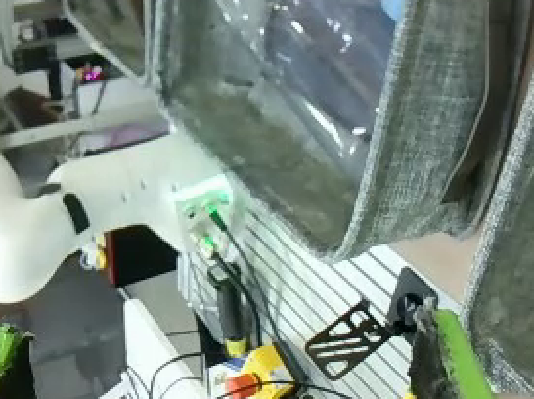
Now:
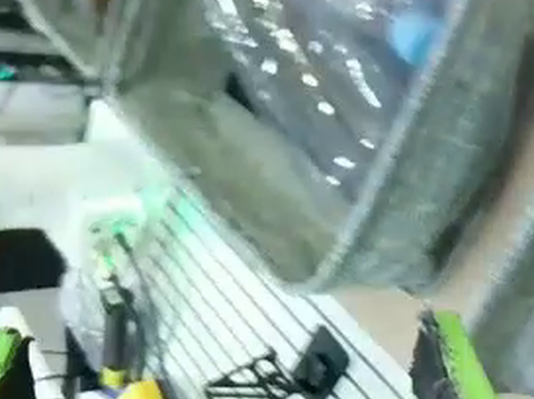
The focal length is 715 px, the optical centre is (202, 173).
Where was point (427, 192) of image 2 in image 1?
[430, 149]
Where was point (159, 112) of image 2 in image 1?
[205, 109]
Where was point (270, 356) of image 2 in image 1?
[363, 305]
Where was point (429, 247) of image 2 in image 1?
[445, 197]
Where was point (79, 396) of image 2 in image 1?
[208, 370]
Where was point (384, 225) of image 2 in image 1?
[394, 188]
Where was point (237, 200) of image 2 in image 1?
[280, 179]
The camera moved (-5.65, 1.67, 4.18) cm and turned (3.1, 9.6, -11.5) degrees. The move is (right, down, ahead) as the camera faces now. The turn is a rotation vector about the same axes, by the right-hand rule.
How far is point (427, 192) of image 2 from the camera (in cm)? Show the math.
Same point in image 1: (430, 149)
Lens distortion: too large to triangulate
Estimated depth ≈ 34.8 cm
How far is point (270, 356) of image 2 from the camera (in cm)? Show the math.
Same point in image 1: (363, 305)
Lens distortion: too large to triangulate
Estimated depth ≈ 69.8 cm
